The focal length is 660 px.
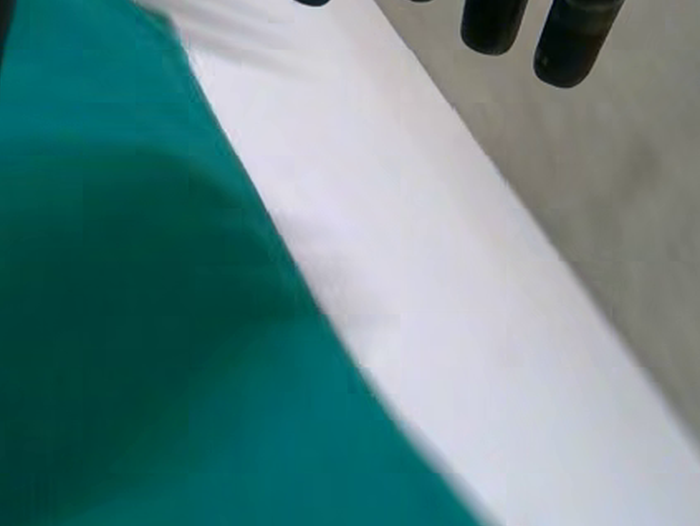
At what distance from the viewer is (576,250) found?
63.3 cm

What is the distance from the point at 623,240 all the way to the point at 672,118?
114mm

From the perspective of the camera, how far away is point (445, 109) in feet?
2.19

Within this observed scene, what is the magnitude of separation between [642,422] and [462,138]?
0.982 feet

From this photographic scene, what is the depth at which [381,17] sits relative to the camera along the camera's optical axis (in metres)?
0.71

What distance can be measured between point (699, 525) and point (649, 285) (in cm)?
19.7

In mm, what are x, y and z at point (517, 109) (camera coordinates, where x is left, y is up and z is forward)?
(-164, 152, 656)

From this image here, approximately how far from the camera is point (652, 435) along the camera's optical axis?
21.12 inches

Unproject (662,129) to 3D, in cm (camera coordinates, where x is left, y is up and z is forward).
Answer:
(-27.2, 11.7, 58.8)

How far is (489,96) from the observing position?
2.201 feet

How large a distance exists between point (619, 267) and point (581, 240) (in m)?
0.04

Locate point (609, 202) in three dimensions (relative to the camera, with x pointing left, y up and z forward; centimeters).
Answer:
(-23.5, 5.6, 61.4)

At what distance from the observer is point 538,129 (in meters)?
0.65

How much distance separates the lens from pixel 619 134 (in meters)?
0.61

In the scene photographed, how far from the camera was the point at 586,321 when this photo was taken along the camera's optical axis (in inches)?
22.70

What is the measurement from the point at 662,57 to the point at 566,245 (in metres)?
0.18

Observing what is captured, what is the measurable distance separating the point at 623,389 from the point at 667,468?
0.211ft

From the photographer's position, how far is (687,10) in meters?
0.57
